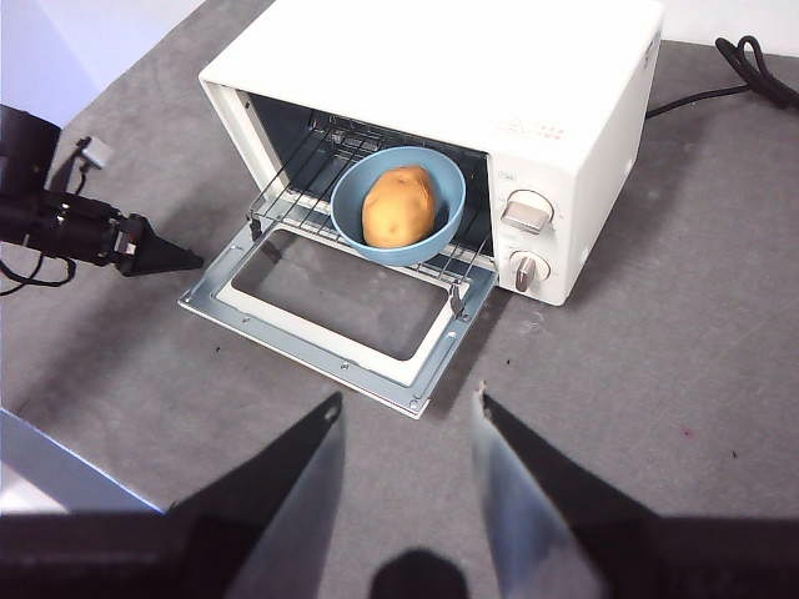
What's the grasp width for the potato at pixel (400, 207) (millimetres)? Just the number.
63
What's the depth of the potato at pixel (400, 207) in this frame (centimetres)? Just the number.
47.3
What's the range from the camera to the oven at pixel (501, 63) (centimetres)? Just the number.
44.8
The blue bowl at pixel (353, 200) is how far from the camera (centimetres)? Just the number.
51.4
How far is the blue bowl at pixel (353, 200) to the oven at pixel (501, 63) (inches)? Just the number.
6.7
